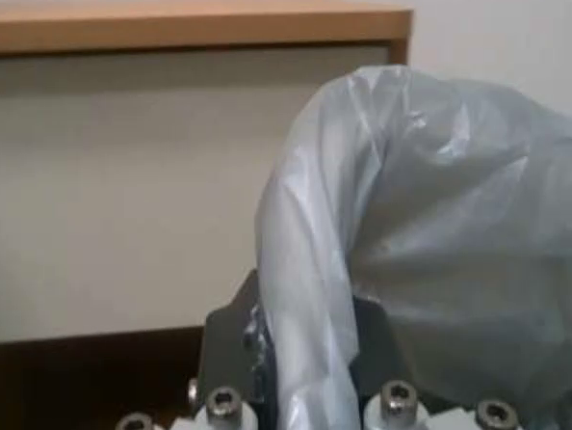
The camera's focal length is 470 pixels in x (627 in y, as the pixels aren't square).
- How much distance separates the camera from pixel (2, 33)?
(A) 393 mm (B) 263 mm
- B
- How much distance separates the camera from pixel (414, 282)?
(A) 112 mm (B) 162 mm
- B
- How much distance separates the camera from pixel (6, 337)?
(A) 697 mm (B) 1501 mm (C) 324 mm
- C
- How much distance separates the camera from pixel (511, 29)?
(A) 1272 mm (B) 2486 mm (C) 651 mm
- C
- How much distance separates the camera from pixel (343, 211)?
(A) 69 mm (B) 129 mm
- B
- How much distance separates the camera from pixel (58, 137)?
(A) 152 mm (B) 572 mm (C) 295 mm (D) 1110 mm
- C
